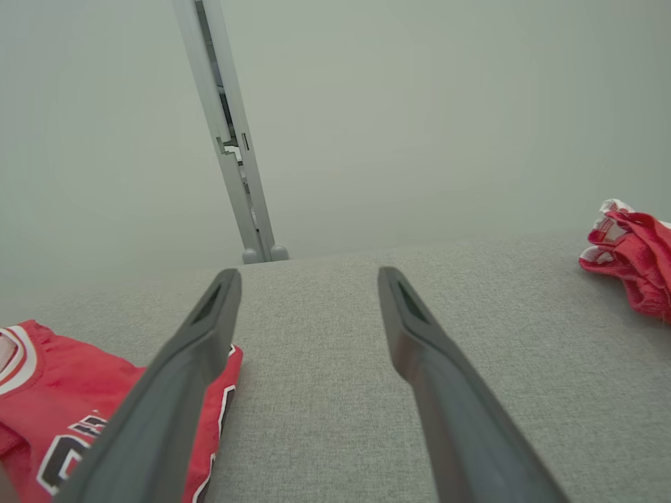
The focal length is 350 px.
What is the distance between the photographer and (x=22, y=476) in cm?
16.3

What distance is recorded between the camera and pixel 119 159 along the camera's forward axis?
0.707m

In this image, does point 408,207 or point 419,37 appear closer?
point 419,37

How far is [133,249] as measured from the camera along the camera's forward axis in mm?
807

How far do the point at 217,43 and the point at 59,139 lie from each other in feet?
1.369

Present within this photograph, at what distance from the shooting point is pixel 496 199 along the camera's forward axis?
0.765 metres

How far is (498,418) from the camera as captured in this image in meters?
0.067

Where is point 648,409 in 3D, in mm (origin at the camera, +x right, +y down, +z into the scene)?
(189, 95, 221)

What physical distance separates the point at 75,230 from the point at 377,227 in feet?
2.415

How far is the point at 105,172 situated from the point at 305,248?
0.489m

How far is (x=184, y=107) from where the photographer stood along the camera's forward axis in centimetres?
66.5

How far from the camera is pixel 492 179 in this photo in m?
0.745

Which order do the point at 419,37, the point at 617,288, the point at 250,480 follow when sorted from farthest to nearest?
the point at 419,37 > the point at 617,288 > the point at 250,480

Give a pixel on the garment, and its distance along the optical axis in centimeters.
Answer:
[24, 391], 20.4 centimeters

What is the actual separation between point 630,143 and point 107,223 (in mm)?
1136

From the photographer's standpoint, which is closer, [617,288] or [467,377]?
[467,377]

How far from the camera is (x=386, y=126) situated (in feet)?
2.265

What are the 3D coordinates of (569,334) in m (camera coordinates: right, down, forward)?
(0.177, 0.064, 0.281)
